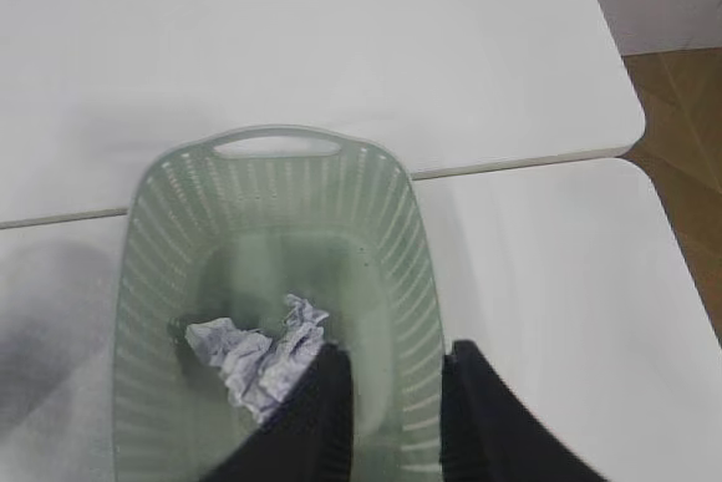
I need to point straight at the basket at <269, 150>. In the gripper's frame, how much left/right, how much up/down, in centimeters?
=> It's 7 cm left and 3 cm down in the gripper's frame.
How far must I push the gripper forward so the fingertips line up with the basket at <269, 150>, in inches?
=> Estimated 9 in.
